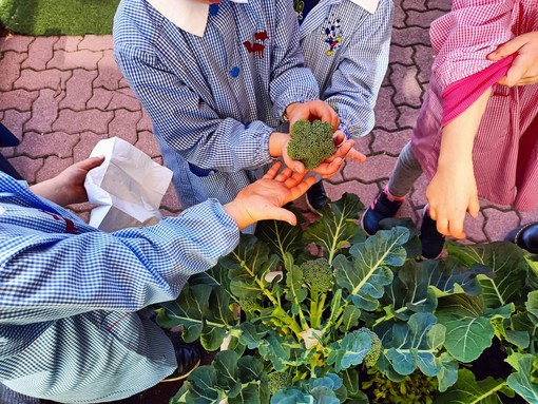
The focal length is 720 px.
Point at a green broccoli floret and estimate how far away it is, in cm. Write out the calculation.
Location: (311, 142)
Opposite edges: (305, 166), (318, 120)
Span in the image = √((318 − 305)² + (166 − 120)²) = 48 px
True span ≈ 7.0 cm
Distance from the camera = focal length × true span ÷ span in the image = 720 × 7.0 ÷ 48 = 105.0 cm
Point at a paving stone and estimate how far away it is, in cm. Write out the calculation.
Location: (47, 145)
Opposite edges: (17, 147), (77, 142)
Span in the image = √((77 − 17)² + (147 − 142)²) = 60 px
True span ≈ 16.9 cm
Distance from the camera = focal length × true span ÷ span in the image = 720 × 16.9 ÷ 60 = 202.8 cm
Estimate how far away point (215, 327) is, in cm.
108.6
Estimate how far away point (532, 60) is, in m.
1.07
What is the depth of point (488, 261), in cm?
112.7
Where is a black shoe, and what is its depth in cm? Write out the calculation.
Location: (430, 237)
Opposite edges: (425, 207), (434, 258)
Span in the image = √((434 − 425)² + (258 − 207)²) = 52 px
True span ≈ 11.4 cm
Distance from the camera = focal length × true span ÷ span in the image = 720 × 11.4 ÷ 52 = 157.8 cm
